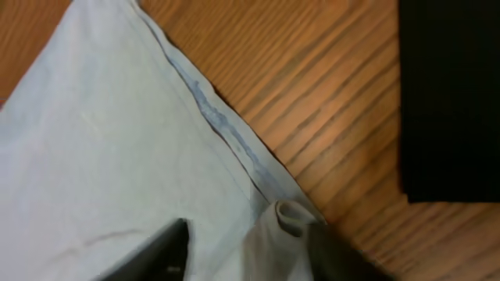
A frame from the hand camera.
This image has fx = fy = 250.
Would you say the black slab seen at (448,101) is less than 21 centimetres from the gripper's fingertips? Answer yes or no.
Yes
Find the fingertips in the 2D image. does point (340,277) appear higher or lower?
Lower
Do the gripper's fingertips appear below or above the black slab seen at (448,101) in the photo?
Below
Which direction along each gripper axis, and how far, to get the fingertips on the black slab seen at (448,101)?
Right by 9.5 centimetres / up by 3.8 centimetres / forward by 4.4 centimetres
